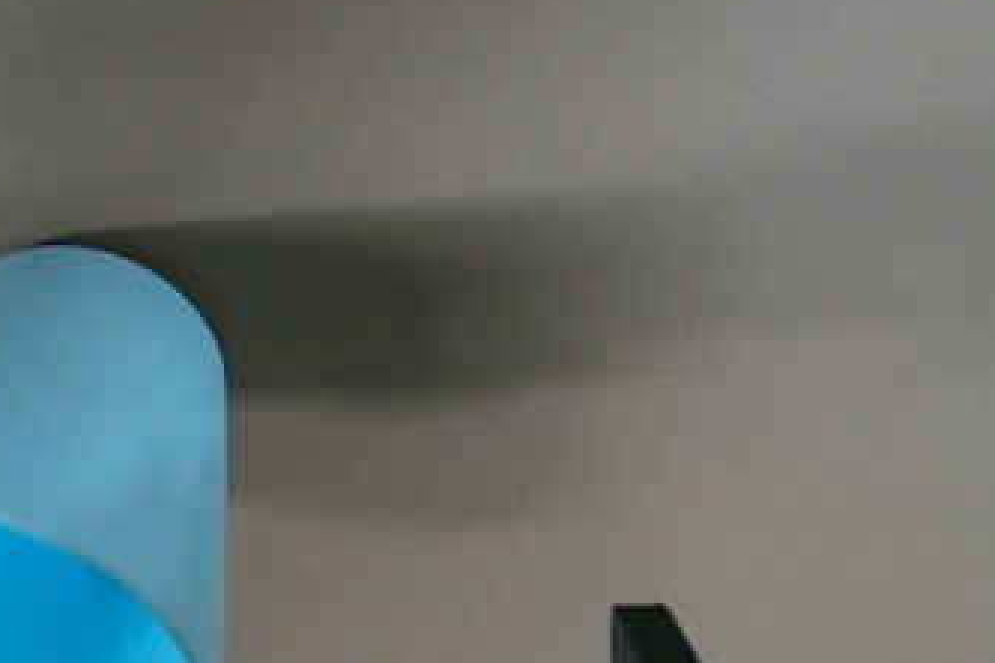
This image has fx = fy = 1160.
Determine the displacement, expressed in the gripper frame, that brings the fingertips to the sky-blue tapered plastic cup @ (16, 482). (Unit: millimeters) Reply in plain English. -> 32 millimetres left, 26 millimetres up and 13 millimetres back in the hand's frame.
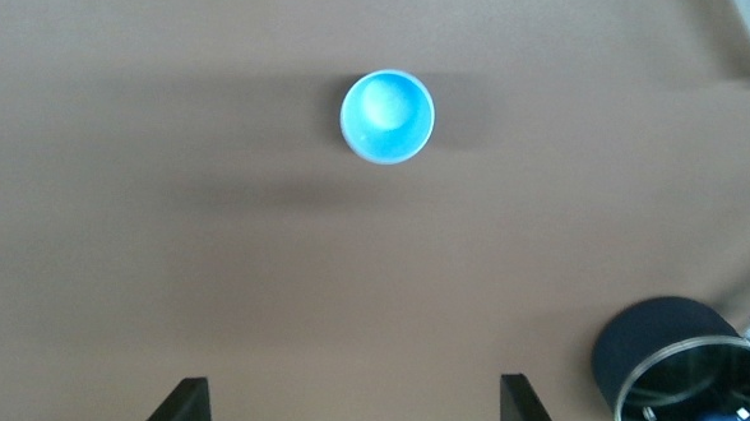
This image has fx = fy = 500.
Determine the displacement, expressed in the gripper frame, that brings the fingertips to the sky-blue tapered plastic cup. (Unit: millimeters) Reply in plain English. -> 13 millimetres right, 111 millimetres up and 319 millimetres forward in the hand's frame.
